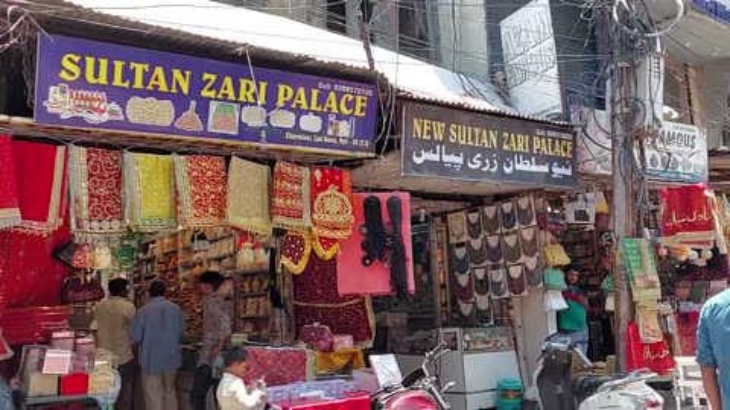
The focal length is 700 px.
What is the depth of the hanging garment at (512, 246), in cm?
846.1
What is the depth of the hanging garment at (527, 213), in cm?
836.7
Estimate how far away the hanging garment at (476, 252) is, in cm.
885.2
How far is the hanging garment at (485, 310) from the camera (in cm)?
878.1
